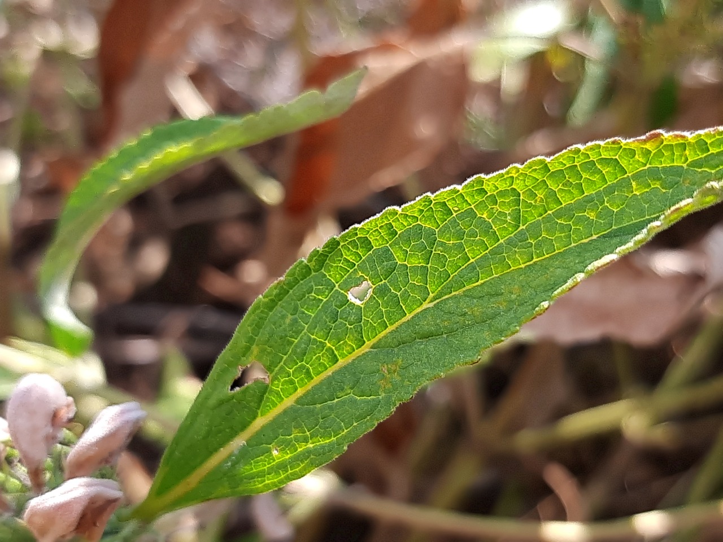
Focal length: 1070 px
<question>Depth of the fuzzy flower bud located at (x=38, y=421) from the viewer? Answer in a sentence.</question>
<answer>The camera is separated from the fuzzy flower bud located at (x=38, y=421) by 3.8 in.</answer>
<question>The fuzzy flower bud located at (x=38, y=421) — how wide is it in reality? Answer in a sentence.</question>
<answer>Side to side, the width of the fuzzy flower bud located at (x=38, y=421) is about 0.2 in.</answer>
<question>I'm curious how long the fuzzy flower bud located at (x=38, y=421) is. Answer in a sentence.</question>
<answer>Measured end to end, the fuzzy flower bud located at (x=38, y=421) is approximately 0.4 in.</answer>
